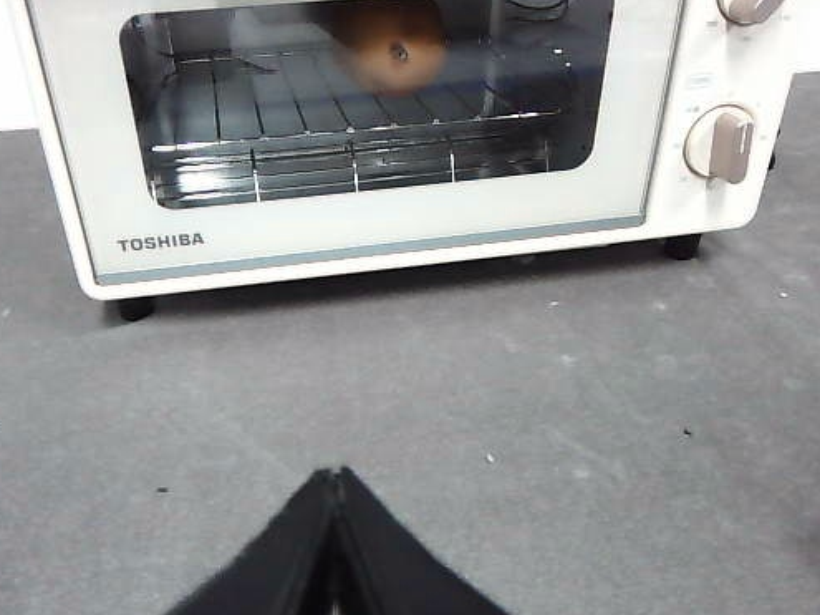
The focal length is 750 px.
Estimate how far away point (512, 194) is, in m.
0.384
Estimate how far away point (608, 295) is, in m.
0.406
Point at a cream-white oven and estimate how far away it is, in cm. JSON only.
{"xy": [403, 226], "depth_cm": 38.6}
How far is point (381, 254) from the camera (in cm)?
38.9
